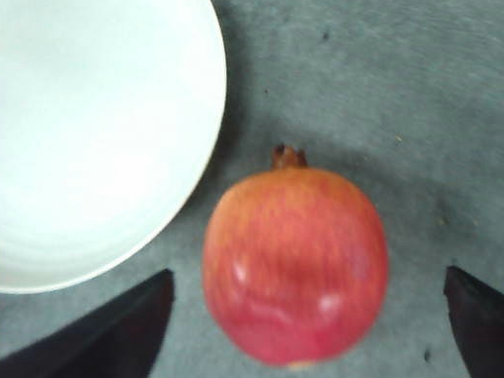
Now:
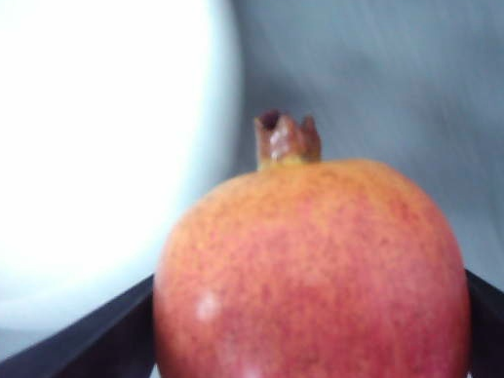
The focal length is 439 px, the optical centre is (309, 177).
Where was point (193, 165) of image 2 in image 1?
[194, 171]
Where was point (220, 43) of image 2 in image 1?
[216, 79]
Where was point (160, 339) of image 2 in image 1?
on the gripper
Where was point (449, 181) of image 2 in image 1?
[398, 177]
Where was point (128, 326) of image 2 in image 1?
on the gripper
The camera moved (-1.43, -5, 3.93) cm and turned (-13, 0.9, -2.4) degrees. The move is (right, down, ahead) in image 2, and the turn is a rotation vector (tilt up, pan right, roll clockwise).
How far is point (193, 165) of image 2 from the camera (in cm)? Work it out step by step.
In image 1: (194, 171)
Lens distortion: small
Without the rotation = (194, 171) rotated by (13, -0.9, 2.4) degrees = (185, 64)
Parallax in y = 64 - 165 = -101 px
Pixels from centre = 64 - 177 = -113 px
Depth = (focal length * move down - pixels from centre * move ahead) / parallax = (439 * (-5) - (-113) * 3.93) / (-101) = (-2195 - (-444.09)) / (-101) = -1750.91 / (-101) = 17.3 cm
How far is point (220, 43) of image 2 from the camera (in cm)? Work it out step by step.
In image 1: (216, 79)
Lens distortion: small
Without the rotation = (216, 79) rotated by (13, -0.9, 2.4) degrees = (207, -38)
Parallax in y = -38 - 43 = -81 px
Pixels from centre = -38 - 177 = -215 px
Depth = (focal length * move down - pixels from centre * move ahead) / parallax = (439 * (-5) - (-215) * 3.93) / (-81) = (-2195 - (-844.95)) / (-81) = -1350.05 / (-81) = 16.7 cm
